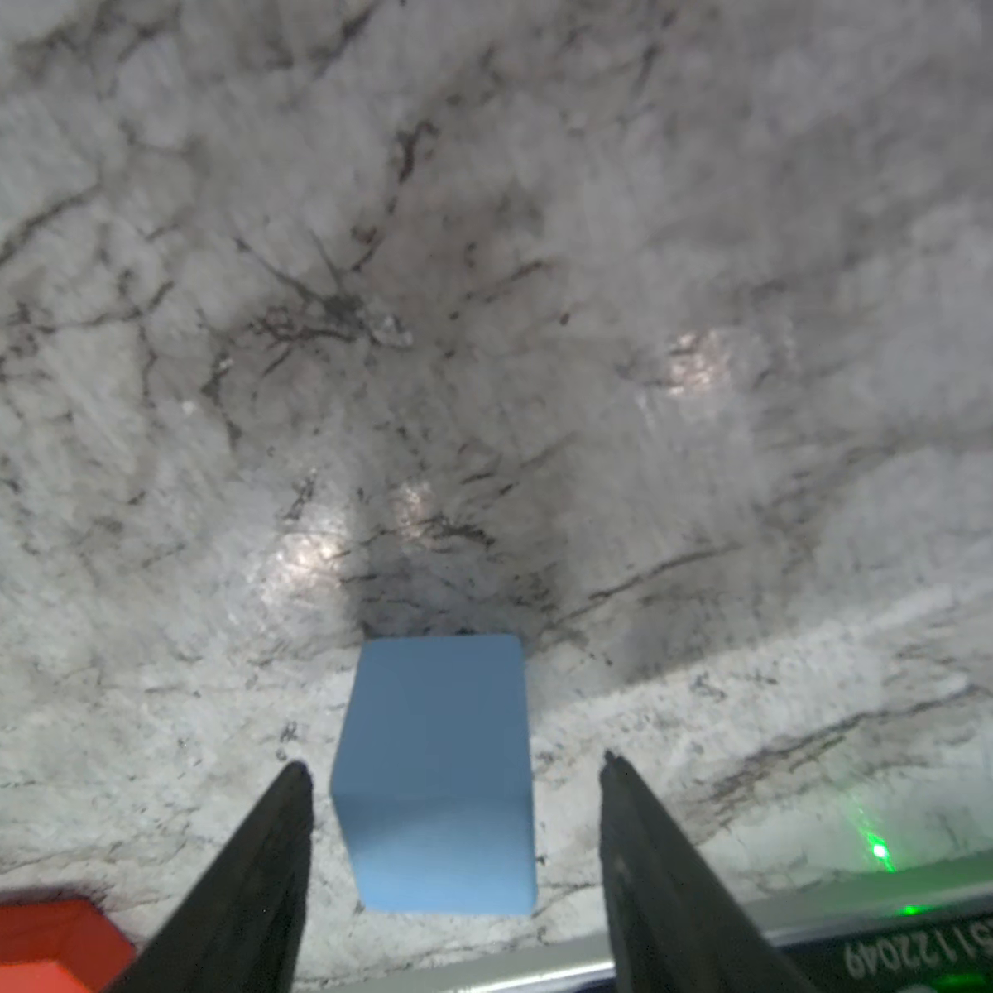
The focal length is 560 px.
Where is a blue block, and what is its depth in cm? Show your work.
Location: (431, 784)
Edge pixels: (331, 782), (530, 773)
Span in the image = √((530 − 331)² + (782 − 773)²) = 199 px
Physical span ≈ 2.9 cm
Distance = focal length × physical span / span in the image = 560 × 2.9 / 199 = 8.2 cm
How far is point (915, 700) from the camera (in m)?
0.105
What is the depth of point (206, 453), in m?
0.089
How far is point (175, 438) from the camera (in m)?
0.088
